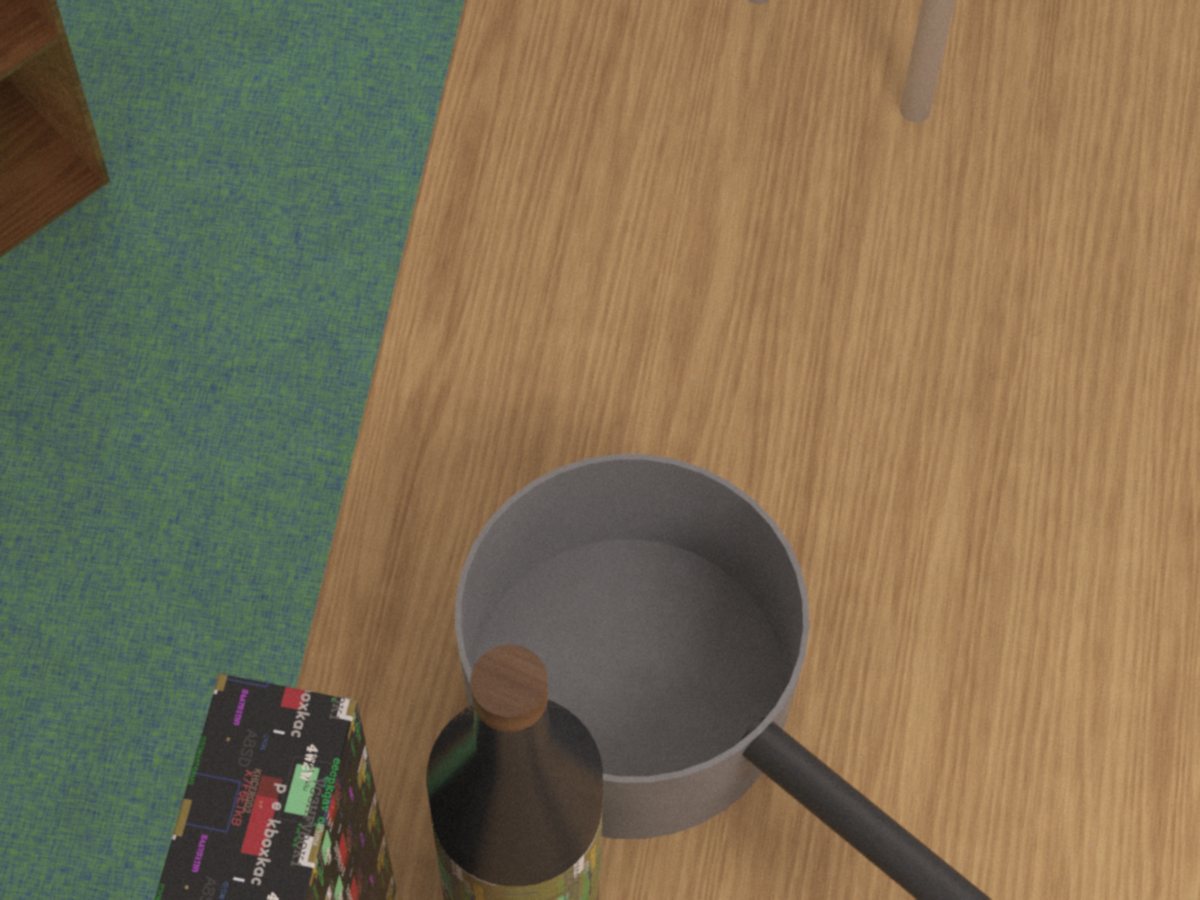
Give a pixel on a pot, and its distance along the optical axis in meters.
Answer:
(670,648), 1.339 meters

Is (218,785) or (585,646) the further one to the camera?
(585,646)

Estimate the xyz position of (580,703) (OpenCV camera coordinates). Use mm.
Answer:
(-10, 129, 1326)

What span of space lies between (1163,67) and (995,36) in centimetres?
9.8

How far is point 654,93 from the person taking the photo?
1.492 metres

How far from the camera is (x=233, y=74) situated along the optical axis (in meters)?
2.584

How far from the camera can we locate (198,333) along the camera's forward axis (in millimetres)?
2456

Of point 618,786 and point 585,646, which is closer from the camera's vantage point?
point 618,786

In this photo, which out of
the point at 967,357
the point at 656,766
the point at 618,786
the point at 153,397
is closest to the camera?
the point at 618,786

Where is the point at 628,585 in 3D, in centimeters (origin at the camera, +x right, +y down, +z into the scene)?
(1.5, 7.0, 135.4)

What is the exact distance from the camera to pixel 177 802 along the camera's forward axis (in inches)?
88.77

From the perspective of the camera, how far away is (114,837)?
7.351 ft

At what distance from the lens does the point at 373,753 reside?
131.7 centimetres

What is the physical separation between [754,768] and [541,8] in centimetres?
48.8

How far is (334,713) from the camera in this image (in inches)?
41.11

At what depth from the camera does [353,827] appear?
110.3cm

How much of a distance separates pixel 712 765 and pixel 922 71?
439 mm

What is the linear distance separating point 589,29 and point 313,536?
0.948 metres
